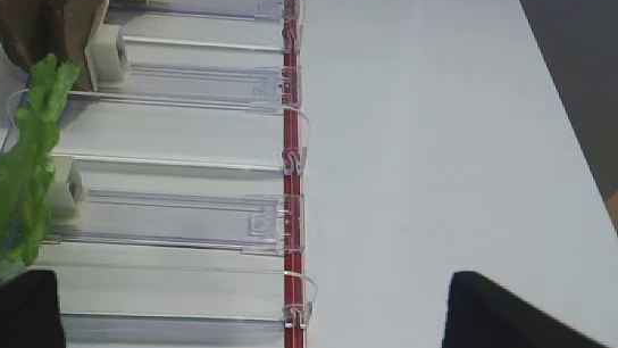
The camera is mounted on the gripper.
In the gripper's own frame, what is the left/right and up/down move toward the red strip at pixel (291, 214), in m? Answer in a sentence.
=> The alignment correction needed for the red strip at pixel (291, 214) in the gripper's own frame is 0.022 m right and 0.073 m down.
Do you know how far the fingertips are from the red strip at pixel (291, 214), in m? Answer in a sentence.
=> From the end effector fingertips to the red strip at pixel (291, 214) it is 0.217 m.
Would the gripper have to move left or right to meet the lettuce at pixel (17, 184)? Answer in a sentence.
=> For alignment with the lettuce at pixel (17, 184), the direction of travel is left.
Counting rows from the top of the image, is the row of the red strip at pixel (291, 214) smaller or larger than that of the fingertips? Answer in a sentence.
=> The row number is smaller for the red strip at pixel (291, 214).
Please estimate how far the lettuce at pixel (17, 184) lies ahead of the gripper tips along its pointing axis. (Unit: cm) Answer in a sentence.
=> The along-axis distance from the fingertips to the lettuce at pixel (17, 184) works out to 11.6 cm.
